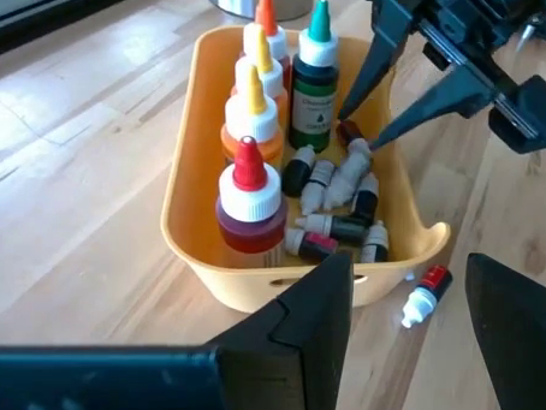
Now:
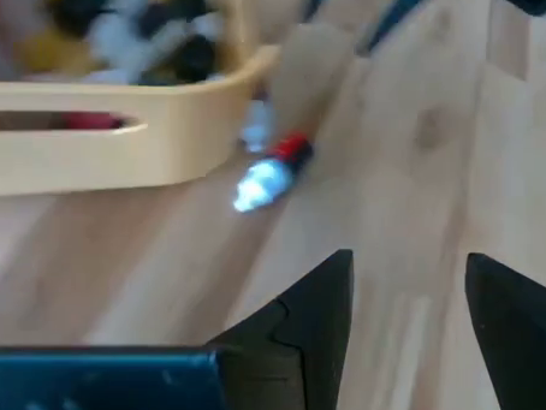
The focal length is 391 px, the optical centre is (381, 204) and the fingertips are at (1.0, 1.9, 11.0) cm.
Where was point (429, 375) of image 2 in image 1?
out of view
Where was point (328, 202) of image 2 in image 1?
[461, 321]
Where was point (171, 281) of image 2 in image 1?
[360, 382]
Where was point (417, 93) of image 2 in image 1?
[520, 223]
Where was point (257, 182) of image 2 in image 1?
[414, 305]
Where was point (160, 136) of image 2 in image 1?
[370, 283]
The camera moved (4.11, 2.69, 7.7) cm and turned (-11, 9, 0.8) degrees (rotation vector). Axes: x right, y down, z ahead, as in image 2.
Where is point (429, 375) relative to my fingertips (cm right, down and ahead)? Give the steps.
In image 1: out of view, so can't triangulate
Depth by eye ≈ 18.4 cm
Right of the camera = (x − centre x) × depth / focal length = (429 − 381) × 18.4 / 391 = 2.3 cm
Down from the camera = (y − centre y) × depth / focal length = (375 − 204) × 18.4 / 391 = 8.0 cm
From the fingertips = (right, down, depth) − fingertips = (2.3, 8.0, 18.4) − (1.0, 1.9, 11.0) = (1.3, 6.1, 7.4) cm
If I closed now, would that point be between the fingertips? no
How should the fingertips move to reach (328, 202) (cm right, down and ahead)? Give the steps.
In image 1: (461, 321)
Lens distortion: small
With the camera's turn undone = (461, 321) rotated by (11, -9, -0.8) degrees = (398, 241)
Parallax in x = 398 − 328 = 70 px
Pixels from centre = 398 − 381 = 17 px
Depth = (focal length × move right − pixels from centre × move ahead) / parallax = (391 × 4.11 − 17 × 7.7) / 70 = (1607.01 − 130.9) / 70 = 1476.11 / 70 = 21.1 cm
Right of the camera = (x − centre x) × depth / focal length = (328 − 381) × 21.1 / 391 = -2.9 cm
Down from the camera = (y − centre y) × depth / focal length = (202 − 204) × 21.1 / 391 = -0.1 cm
From the fingertips = (right, down, depth) − fingertips = (-2.9, -0.1, 21.1) − (1.0, 1.9, 11.0) = (-3.9, -2.0, 10.1) cm
If I closed now, would that point be between the fingertips? no
